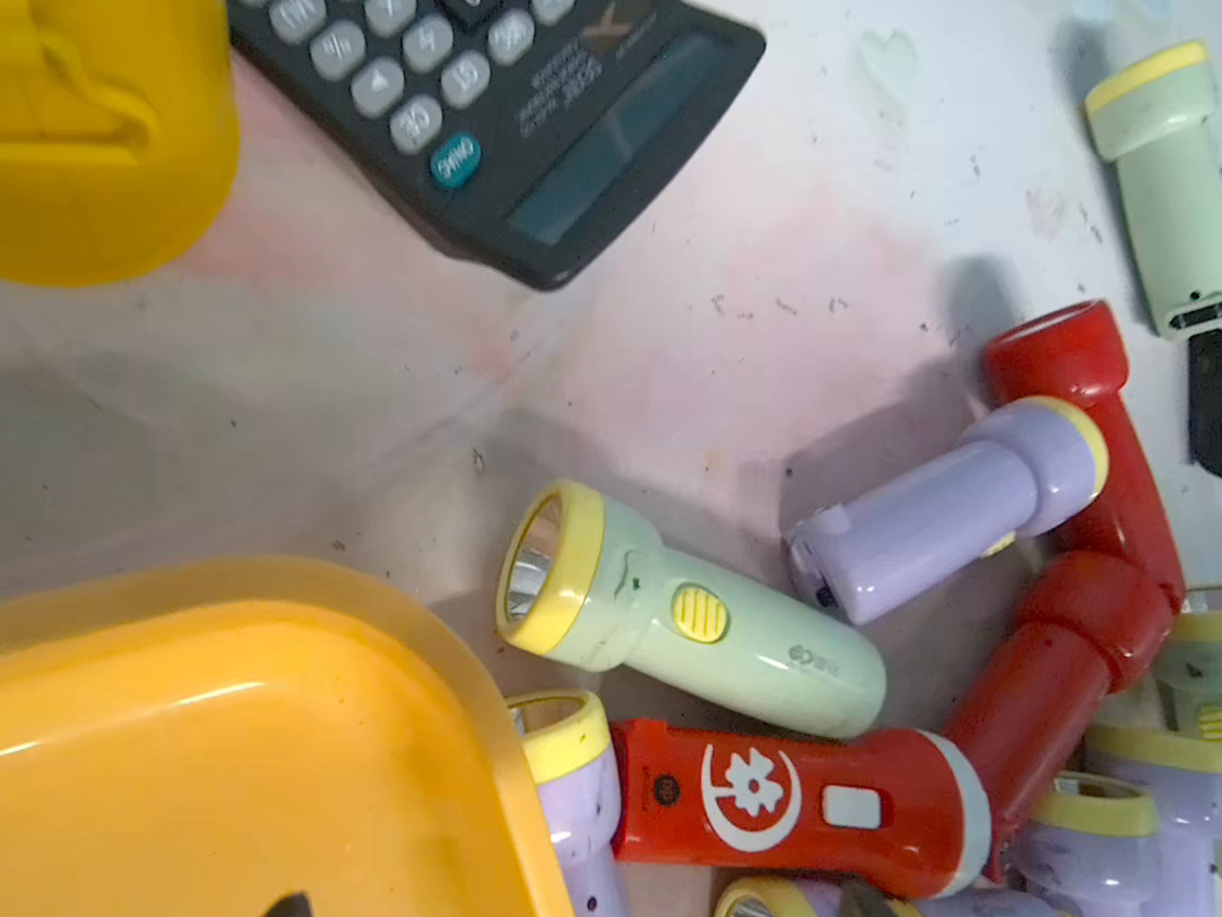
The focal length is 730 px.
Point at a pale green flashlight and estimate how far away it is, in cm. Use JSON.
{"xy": [600, 596], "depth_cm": 18.7}
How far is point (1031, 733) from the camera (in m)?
0.252
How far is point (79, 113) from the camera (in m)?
0.127
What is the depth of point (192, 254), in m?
0.198
